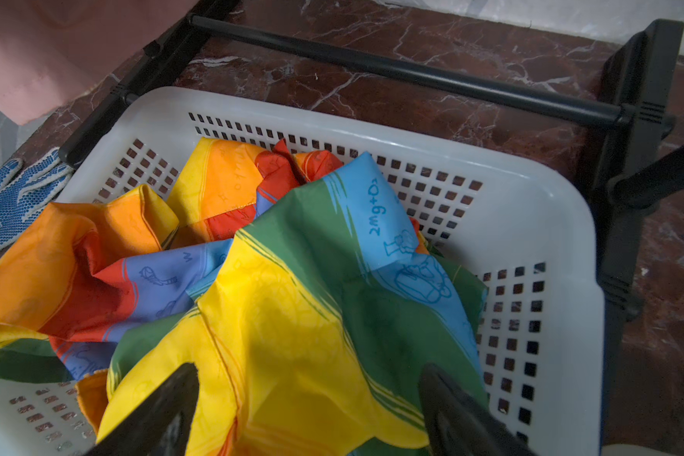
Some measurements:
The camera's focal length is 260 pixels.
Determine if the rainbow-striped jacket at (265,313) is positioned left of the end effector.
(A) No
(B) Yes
B
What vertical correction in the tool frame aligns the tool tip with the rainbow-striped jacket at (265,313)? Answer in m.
Up: 0.004 metres
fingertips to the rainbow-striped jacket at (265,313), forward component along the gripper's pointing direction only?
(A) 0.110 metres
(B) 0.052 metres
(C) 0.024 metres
C
